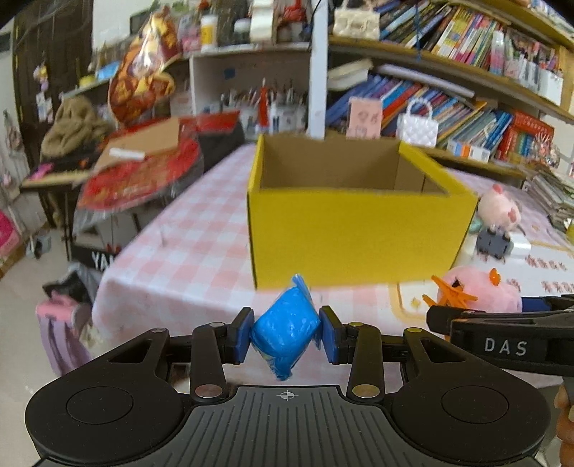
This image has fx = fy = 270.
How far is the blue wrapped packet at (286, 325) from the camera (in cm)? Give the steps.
Physical size ≈ 2.7 cm
Endpoints: (267, 309), (309, 344)
Size in pixels = √((309 - 267)² + (344 - 309)²) = 55 px
Depth = focal length · physical size / size in pixels = 270 · 2.7 / 55 = 13.3 cm
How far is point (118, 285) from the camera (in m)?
0.29
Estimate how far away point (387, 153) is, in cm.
41.9
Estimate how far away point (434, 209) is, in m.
0.24
